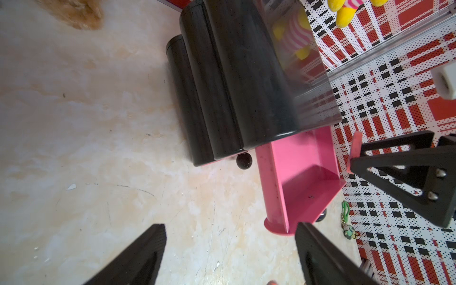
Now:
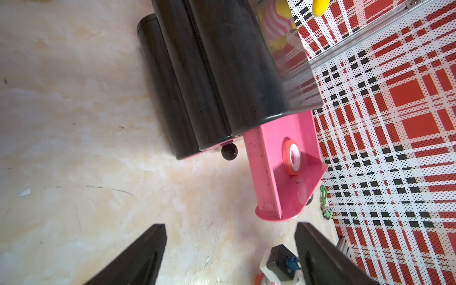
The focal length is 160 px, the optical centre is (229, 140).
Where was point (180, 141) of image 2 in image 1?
[198, 149]
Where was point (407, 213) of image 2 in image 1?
[448, 243]
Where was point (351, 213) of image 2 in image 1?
[378, 235]
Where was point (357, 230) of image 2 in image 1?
[384, 255]
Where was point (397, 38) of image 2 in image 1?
[439, 45]
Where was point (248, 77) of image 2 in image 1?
[260, 97]
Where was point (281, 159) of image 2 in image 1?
[293, 173]
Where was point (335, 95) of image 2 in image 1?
[362, 106]
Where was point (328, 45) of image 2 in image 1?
[355, 53]
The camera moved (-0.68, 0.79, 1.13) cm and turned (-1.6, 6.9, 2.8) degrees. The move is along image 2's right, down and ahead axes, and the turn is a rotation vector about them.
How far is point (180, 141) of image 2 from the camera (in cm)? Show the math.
Match in image 1: (198, 149)
Lens distortion: small
Without the rotation = (198, 149) rotated by (1.6, -6.9, -2.8) degrees = (178, 147)
Parallax in y = 147 - 141 = 6 px, too small to triangulate
Estimated depth: about 22.1 cm
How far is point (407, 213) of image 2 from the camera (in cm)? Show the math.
Match in image 1: (448, 243)
Lens distortion: small, but non-square pixels can throw off triangulation
Estimated depth: about 56.1 cm
